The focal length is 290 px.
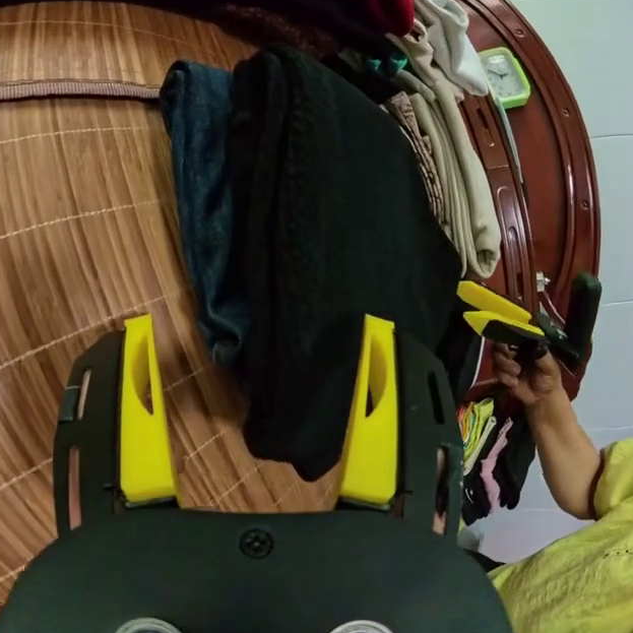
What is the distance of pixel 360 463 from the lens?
70 millimetres

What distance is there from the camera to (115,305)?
0.142m

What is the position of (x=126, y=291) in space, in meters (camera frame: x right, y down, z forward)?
(-0.115, -0.016, 0.149)

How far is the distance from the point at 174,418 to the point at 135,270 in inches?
4.05

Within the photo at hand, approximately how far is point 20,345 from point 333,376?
0.176 metres

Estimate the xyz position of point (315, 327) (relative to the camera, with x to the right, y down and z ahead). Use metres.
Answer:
(0.000, 0.006, 0.150)

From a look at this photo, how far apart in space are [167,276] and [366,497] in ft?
0.569

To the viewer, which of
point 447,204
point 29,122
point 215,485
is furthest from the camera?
point 447,204

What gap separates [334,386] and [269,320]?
5.7cm

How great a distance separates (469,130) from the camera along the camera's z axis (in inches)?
24.66

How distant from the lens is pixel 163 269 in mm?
171

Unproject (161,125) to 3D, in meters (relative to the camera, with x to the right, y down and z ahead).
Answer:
(-0.110, -0.147, 0.167)

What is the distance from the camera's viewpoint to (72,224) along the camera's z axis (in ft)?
0.392

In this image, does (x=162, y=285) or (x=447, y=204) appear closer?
(x=162, y=285)

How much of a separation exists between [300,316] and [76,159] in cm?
16.8

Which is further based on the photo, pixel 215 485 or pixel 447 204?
pixel 447 204

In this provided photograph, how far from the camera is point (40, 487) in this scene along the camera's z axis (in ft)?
0.294

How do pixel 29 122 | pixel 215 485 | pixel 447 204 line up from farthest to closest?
pixel 447 204 > pixel 215 485 > pixel 29 122

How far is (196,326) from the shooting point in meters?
0.192

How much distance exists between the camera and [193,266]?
0.509 ft

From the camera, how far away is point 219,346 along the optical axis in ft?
0.540

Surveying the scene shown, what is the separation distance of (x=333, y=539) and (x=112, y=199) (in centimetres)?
20.0
